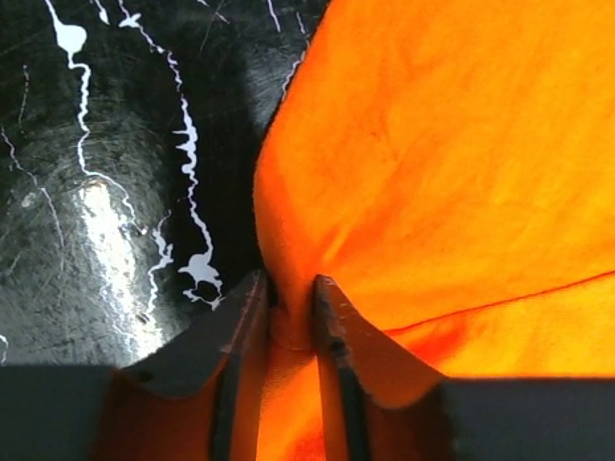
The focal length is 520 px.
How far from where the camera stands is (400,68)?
0.140 meters

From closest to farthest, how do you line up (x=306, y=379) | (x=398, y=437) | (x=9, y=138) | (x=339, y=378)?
1. (x=398, y=437)
2. (x=339, y=378)
3. (x=9, y=138)
4. (x=306, y=379)

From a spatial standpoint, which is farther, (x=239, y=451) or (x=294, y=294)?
(x=294, y=294)

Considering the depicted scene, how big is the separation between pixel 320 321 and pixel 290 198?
0.118 ft

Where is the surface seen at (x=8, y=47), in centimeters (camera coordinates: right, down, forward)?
(-7.2, -4.5, 12.2)

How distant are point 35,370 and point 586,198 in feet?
0.551

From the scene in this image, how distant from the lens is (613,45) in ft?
0.489

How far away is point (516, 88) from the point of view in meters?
0.147

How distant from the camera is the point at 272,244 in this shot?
145mm

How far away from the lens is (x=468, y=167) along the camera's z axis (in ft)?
0.497

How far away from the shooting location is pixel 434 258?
0.513ft

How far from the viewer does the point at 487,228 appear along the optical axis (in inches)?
6.21

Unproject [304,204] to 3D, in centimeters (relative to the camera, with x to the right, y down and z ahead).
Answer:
(-0.1, -0.7, 14.5)

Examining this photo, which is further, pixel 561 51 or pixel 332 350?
pixel 561 51

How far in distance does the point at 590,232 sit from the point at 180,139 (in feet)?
0.428

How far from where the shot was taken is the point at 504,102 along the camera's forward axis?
14.8 cm

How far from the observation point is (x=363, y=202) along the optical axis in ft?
0.485

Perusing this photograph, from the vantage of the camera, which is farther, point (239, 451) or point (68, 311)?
point (68, 311)

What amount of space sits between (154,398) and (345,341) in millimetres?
58

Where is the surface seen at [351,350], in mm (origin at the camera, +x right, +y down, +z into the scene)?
(8, 21, 90)

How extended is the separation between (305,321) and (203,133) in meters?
0.061

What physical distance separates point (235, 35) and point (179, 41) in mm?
14

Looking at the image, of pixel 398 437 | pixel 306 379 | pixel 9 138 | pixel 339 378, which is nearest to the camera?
pixel 398 437
